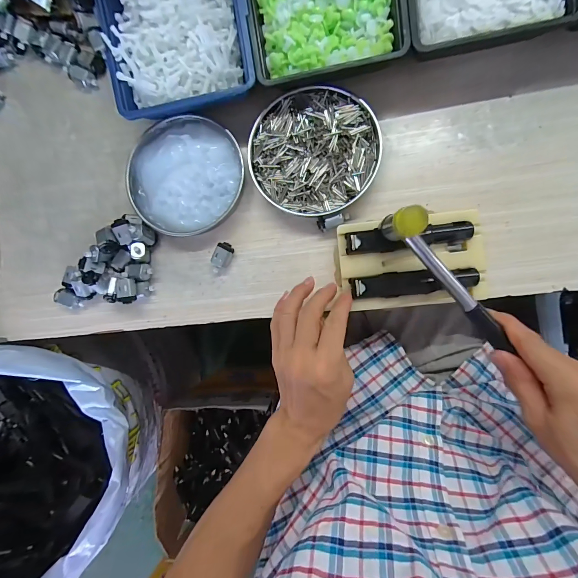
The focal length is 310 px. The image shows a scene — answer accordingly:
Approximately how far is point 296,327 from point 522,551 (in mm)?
234

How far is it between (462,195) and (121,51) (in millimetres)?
377

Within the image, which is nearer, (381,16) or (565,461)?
(565,461)

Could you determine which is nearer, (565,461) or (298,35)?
(565,461)

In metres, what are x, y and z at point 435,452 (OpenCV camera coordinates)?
(0.145, 0.162, 0.310)

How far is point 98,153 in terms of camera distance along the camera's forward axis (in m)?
0.388

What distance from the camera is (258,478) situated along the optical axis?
292 millimetres

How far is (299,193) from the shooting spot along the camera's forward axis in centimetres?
32.9

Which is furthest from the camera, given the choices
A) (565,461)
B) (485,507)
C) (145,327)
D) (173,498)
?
(173,498)

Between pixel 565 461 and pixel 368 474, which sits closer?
pixel 565 461

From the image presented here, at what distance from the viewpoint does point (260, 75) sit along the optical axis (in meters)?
0.302

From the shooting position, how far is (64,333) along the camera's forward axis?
379mm

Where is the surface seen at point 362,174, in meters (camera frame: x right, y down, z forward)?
(0.076, -0.118, 0.322)

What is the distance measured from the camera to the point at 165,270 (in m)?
0.368

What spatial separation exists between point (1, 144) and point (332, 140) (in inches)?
16.46

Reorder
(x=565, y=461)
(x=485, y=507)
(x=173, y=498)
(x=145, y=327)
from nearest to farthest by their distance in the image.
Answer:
(x=565, y=461)
(x=485, y=507)
(x=145, y=327)
(x=173, y=498)

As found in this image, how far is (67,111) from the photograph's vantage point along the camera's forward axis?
1.270ft

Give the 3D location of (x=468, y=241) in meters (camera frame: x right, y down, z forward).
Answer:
(0.177, -0.047, 0.307)

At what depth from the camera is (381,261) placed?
318mm

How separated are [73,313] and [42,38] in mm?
334

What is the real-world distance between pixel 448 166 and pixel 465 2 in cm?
13.8

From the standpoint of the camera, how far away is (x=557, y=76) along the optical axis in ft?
1.085

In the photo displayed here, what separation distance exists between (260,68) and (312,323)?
250 mm
